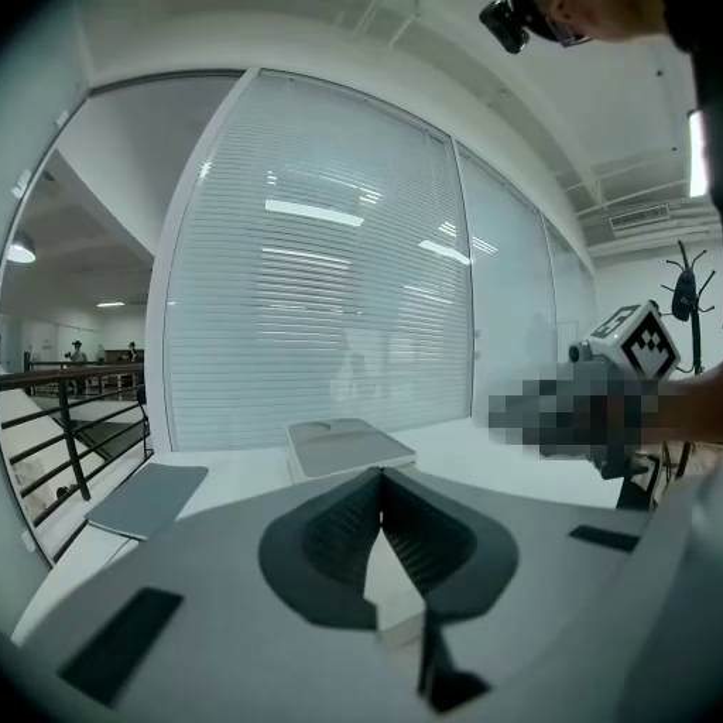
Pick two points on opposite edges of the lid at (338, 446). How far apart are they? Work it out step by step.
Real span ≈ 21.2 cm
Endpoints: (288, 452), (398, 440)
Span in the image = √((398 - 288)² + (452 - 440)²) = 111 px
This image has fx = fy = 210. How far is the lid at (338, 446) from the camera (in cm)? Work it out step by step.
Distance = focal length · real span / span in the image = 210 · 21.2 / 111 = 40.1 cm
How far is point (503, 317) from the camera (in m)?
0.968
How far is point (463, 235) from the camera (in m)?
0.843
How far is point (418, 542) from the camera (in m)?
0.073
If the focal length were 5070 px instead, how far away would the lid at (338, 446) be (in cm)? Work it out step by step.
Distance = focal length · real span / span in the image = 5070 · 21.2 / 111 = 968.3 cm
